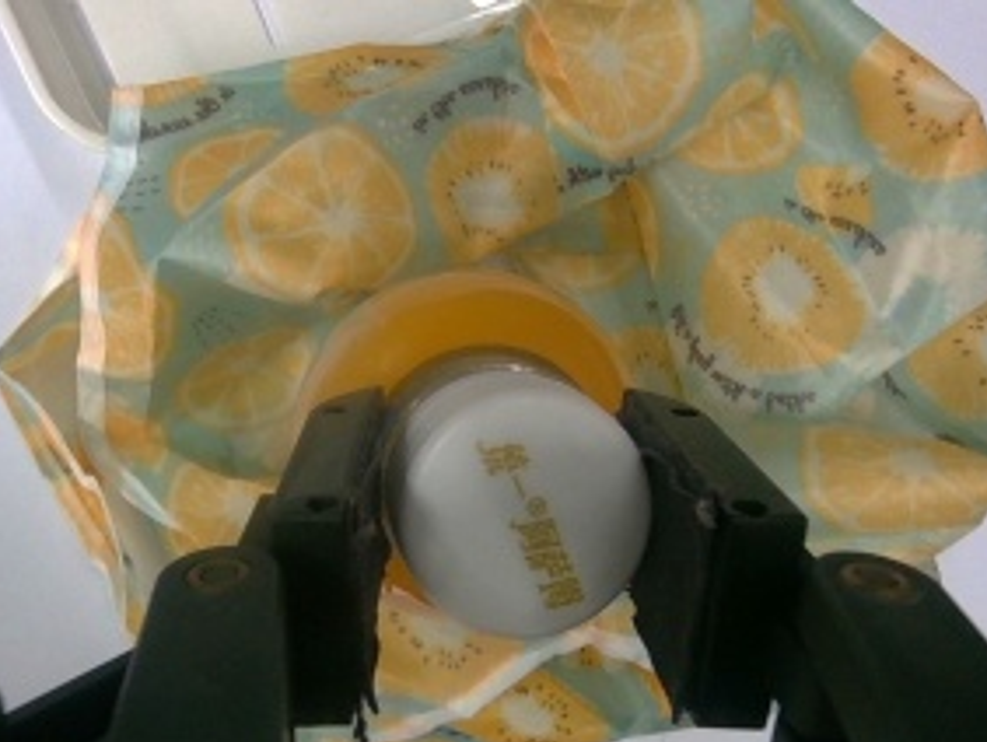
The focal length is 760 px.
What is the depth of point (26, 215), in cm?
25.0
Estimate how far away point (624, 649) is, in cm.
21.4
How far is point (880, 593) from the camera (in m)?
0.068
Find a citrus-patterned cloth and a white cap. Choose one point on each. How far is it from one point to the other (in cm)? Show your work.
Citrus-patterned cloth: at (712, 162), depth ≈ 22.7 cm
White cap: at (516, 488), depth ≈ 8.9 cm
Difference across the image ≈ 11.3 cm
Depth difference = 22.7 - 8.9 = 13.8 cm
Distance = √(difference across the image² + depth difference²) = √(11.3² + 13.8²) = 17.8 cm
